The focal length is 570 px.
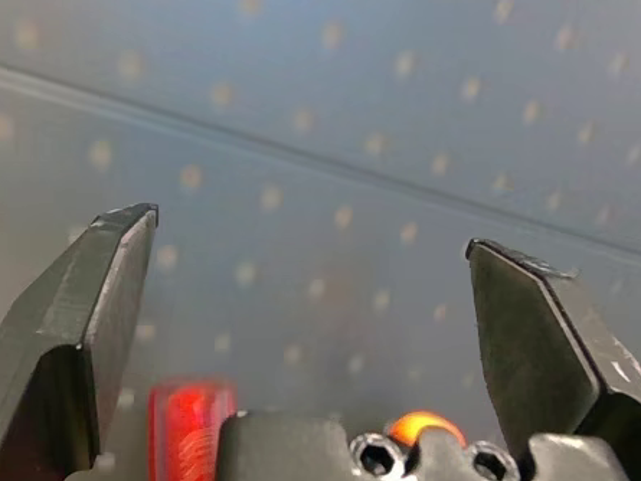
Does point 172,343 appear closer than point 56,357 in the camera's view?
No

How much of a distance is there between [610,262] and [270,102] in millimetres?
147

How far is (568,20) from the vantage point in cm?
18.8

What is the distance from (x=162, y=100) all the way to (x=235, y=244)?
0.158 ft

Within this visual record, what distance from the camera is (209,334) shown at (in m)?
0.180

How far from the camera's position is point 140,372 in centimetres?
17.7

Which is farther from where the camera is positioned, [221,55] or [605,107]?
[605,107]

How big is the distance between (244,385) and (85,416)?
10.9cm

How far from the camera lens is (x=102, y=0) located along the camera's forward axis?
14.3 centimetres

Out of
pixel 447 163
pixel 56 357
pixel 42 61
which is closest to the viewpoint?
pixel 56 357

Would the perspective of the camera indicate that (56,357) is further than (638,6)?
No

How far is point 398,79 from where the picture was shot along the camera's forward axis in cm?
17.5

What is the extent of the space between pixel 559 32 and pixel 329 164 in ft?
0.297

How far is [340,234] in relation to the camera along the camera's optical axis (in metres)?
0.183

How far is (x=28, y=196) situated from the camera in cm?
15.0

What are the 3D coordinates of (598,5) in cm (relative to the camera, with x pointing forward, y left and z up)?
(18.9, -9.1, 7.8)

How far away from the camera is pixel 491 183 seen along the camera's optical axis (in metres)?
0.196

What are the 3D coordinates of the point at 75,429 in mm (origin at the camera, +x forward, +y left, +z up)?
(84, 37, -28)

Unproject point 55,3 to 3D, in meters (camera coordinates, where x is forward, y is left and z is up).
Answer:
(0.140, 0.069, 0.062)

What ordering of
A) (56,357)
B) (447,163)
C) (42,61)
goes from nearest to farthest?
(56,357) < (42,61) < (447,163)

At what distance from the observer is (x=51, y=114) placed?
147mm
